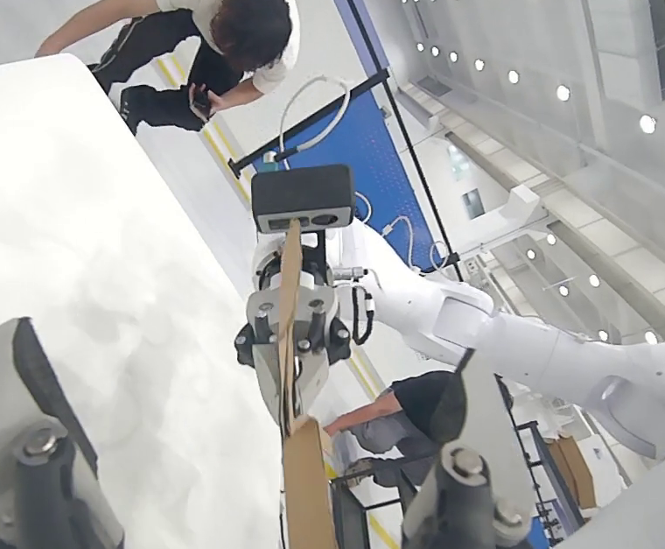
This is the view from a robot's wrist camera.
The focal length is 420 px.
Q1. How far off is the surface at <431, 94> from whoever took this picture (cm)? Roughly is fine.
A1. 669 cm

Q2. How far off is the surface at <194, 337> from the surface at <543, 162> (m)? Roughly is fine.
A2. 6.23 m

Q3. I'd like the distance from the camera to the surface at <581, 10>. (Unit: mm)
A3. 4492 mm

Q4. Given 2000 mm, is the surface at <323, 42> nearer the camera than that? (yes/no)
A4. no

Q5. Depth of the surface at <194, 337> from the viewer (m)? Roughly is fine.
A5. 0.52 m

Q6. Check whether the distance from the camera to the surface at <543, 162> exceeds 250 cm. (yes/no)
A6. yes

